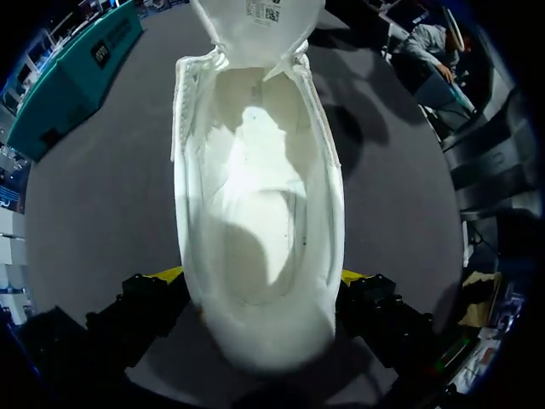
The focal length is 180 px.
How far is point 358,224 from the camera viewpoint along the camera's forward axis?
16.8cm

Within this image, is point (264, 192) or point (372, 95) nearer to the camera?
point (264, 192)

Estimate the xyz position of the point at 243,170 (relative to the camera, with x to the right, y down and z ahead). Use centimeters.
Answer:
(-2.0, -2.9, 15.9)

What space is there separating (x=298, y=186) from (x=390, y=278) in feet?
0.504

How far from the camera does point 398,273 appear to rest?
15.9 centimetres

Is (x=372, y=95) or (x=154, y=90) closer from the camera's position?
(x=154, y=90)

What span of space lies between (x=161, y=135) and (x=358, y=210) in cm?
23.4

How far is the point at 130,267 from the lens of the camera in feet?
0.464

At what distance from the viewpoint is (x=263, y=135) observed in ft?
0.533

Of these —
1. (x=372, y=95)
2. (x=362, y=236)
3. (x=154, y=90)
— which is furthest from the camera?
(x=372, y=95)

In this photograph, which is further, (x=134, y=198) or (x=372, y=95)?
(x=372, y=95)

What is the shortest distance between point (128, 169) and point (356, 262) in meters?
0.270

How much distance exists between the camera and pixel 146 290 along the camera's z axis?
63 mm

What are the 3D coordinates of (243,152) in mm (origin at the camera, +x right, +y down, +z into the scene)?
(-21, -47, 160)

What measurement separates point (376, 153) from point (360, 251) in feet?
0.397

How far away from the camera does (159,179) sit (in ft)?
0.533

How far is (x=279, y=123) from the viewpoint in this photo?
6.40 inches

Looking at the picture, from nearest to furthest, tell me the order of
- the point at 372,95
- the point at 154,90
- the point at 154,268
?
1. the point at 154,268
2. the point at 154,90
3. the point at 372,95

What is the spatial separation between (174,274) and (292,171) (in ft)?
0.408

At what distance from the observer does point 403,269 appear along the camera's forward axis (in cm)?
16.0

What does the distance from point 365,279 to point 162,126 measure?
0.781 feet

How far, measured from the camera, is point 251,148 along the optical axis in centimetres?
16.1

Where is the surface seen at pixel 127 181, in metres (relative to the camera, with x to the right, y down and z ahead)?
(-0.157, -0.025, 0.159)
